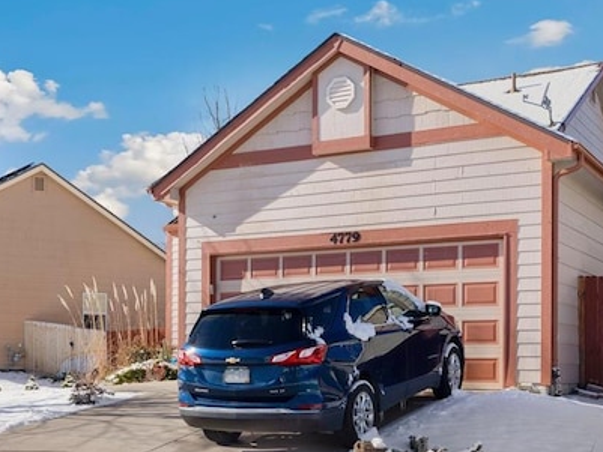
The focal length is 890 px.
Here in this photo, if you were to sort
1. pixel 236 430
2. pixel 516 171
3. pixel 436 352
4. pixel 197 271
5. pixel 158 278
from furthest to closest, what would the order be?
pixel 158 278
pixel 197 271
pixel 516 171
pixel 436 352
pixel 236 430

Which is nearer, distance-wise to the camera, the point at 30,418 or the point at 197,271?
the point at 30,418

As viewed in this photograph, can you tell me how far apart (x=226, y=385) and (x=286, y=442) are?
1388 mm

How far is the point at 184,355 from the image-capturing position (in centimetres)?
958

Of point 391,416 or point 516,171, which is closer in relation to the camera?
point 391,416

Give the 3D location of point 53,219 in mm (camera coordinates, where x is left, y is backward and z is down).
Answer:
(7889, -27949, -193)

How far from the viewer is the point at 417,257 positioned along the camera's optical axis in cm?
1384

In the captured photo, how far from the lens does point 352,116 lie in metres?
14.5

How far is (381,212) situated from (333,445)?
16.9 feet

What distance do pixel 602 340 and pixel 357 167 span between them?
4.67 metres

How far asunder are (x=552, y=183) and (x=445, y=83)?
2.29m

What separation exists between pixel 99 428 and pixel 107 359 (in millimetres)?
5701

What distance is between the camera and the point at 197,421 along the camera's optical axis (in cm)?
937

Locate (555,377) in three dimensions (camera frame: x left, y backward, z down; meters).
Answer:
(-3.60, -12.63, 2.15)

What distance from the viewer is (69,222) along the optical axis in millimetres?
28367

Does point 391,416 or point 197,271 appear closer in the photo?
point 391,416

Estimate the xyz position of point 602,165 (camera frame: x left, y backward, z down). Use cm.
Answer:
(-460, -1373, -92)

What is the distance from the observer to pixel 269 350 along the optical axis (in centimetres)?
897

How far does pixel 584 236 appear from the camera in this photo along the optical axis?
14.4 meters

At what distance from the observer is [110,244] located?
29.5 metres

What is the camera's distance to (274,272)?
1517cm

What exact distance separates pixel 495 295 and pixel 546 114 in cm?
432

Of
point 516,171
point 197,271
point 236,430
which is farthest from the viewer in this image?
point 197,271
